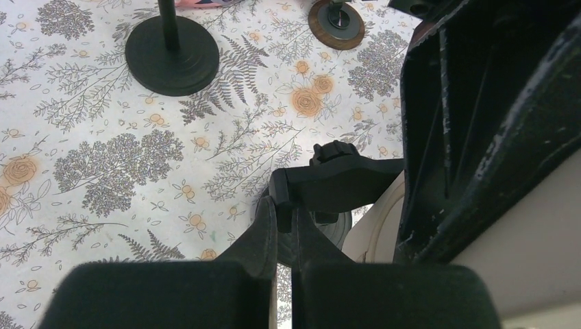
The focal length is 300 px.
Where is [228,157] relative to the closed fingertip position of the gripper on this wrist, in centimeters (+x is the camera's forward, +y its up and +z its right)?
(20.9, 3.1, -7.5)

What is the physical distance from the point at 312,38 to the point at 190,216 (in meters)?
0.310

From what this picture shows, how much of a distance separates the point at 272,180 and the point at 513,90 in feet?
0.319

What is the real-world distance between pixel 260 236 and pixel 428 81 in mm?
79

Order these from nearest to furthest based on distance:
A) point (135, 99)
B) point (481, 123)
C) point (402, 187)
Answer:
point (481, 123)
point (402, 187)
point (135, 99)

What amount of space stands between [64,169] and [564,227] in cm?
38.9

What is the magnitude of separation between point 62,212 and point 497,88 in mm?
370

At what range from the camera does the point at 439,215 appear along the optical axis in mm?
86

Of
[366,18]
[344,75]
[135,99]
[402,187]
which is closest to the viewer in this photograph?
[402,187]

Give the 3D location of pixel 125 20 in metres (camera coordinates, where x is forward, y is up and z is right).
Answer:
(0.376, 0.190, -0.216)

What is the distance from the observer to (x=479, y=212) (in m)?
0.071

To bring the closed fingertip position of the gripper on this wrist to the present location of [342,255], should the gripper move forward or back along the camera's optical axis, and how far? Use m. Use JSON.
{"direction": "back", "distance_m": 0.071}

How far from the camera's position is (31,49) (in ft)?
1.106

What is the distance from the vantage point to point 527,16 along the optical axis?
0.069 metres

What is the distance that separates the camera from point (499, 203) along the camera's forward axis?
0.225ft

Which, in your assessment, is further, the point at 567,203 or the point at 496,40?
the point at 496,40

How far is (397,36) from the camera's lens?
49.2 centimetres

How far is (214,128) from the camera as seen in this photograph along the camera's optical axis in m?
0.365

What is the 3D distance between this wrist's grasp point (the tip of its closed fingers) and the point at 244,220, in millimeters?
204

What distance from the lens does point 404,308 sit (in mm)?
31

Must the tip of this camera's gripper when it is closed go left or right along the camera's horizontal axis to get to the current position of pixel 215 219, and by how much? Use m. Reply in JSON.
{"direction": "left", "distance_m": 0.085}

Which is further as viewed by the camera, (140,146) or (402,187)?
(140,146)

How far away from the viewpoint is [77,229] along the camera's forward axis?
29.7 cm

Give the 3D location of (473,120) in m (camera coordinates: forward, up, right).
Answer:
(0.082, 0.013, 0.051)

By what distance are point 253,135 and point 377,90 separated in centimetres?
20.8

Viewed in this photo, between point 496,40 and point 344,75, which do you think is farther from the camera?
point 344,75

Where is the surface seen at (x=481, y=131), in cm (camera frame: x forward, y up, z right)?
(7.7, 1.0, 5.0)
